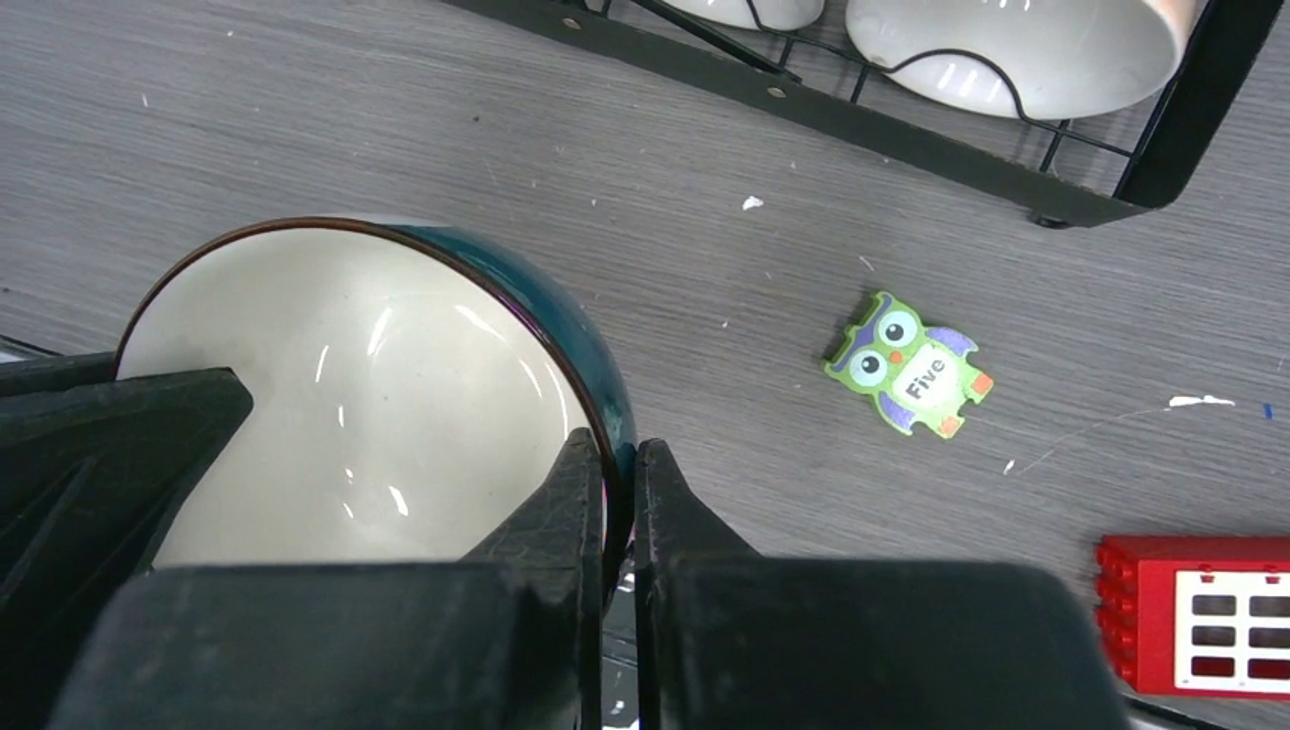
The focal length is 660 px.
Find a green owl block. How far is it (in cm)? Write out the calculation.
Pixel: (898, 364)
Edge pixels: (857, 324), (961, 406)
Size in the image = sqrt((961 - 857)**2 + (406 - 324)**2) = 132 px
True size ~ 6.2 cm
Distance from the camera = focal length * true size / size in the image = 660 * 6.2 / 132 = 31.0 cm
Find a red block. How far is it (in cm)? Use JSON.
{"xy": [1193, 592], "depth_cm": 28.8}
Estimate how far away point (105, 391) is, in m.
0.13
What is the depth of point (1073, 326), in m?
0.32
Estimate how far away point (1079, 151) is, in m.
0.31
